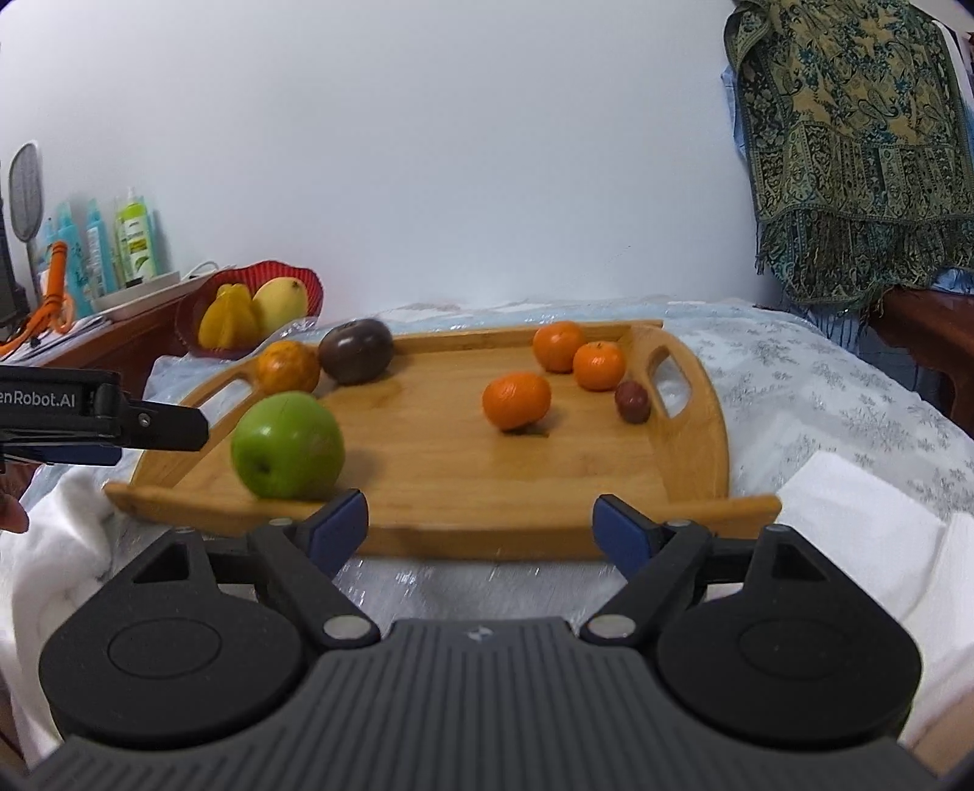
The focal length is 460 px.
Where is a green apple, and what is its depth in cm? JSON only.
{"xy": [285, 446], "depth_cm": 19.9}
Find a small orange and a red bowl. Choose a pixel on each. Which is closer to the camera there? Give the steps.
Small orange: pixel (515, 399), depth ≈ 25.4 cm
Red bowl: pixel (190, 311), depth ≈ 54.9 cm
Compare the depths: 25.4 < 54.9
Closer to the camera: small orange
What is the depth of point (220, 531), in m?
0.207
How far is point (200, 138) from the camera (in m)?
0.669
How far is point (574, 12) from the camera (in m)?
0.543
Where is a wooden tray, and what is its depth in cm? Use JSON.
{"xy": [451, 487], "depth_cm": 23.1}
